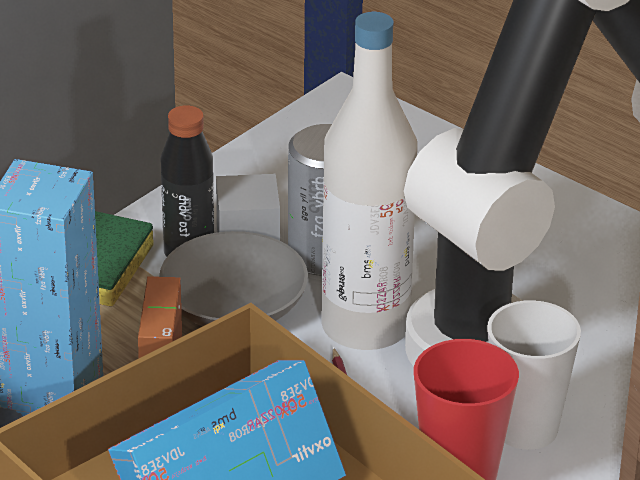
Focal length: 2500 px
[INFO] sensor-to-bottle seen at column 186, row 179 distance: 2.2 metres
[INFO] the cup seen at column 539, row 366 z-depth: 1.9 metres
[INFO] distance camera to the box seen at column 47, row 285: 1.9 metres
